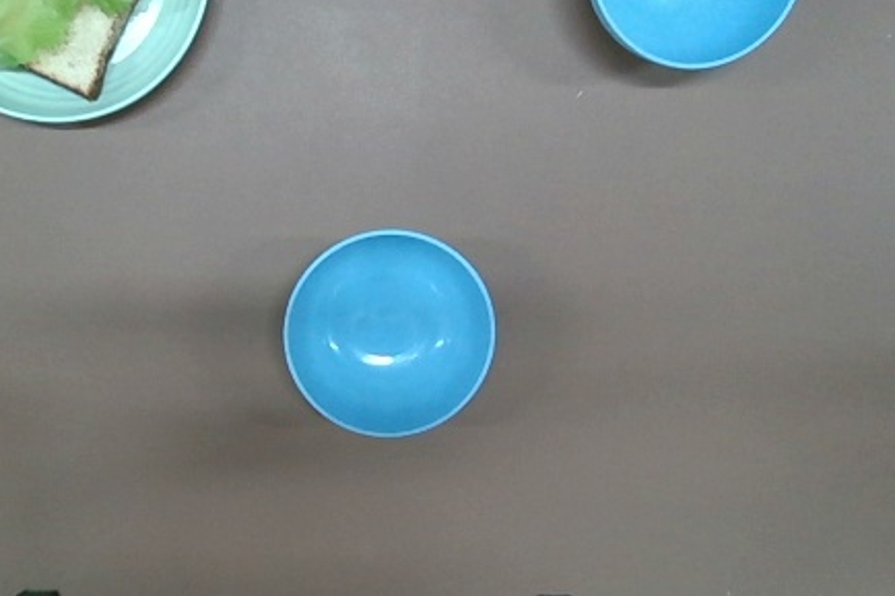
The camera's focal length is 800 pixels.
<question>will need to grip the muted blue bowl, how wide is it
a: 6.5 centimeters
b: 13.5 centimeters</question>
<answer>b: 13.5 centimeters</answer>
